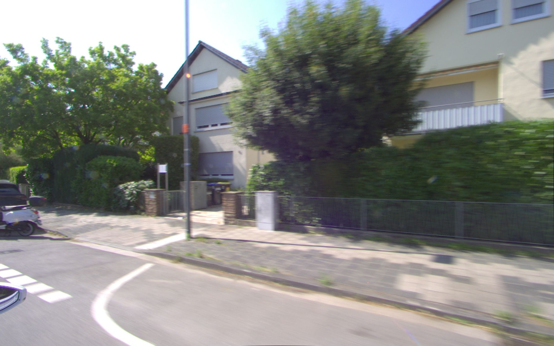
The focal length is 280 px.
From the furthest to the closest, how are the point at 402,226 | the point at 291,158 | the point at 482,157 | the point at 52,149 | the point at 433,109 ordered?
the point at 52,149, the point at 433,109, the point at 291,158, the point at 402,226, the point at 482,157

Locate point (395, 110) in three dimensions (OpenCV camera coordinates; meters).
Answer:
(3.13, -1.74, 7.52)

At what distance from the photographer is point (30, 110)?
14.4 metres

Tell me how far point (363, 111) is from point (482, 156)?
265 centimetres

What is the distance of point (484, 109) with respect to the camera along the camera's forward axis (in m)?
11.1

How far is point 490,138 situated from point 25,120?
65.1 feet

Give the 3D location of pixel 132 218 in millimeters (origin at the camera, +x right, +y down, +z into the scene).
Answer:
(-5296, 1430, 10380)

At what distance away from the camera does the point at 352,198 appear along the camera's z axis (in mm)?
7169

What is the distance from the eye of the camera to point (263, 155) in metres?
17.5

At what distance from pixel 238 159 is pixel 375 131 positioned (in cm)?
1030

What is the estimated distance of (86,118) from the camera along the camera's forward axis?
1465 cm

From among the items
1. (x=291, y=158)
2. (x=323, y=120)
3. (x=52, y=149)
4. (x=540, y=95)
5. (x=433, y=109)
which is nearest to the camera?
(x=323, y=120)

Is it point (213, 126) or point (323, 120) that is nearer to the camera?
point (323, 120)

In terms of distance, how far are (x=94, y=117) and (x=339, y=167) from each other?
528 inches

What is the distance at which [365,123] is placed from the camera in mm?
7417

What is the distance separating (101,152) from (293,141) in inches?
433

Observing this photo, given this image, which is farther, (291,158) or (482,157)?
(291,158)

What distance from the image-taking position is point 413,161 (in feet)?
21.9

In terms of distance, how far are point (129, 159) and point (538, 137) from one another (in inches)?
593

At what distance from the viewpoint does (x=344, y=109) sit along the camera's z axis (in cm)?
715

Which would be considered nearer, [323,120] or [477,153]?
[477,153]

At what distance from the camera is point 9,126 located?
14.9 meters

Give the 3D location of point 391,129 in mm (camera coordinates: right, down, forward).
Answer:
(3091, -1275, 7690)
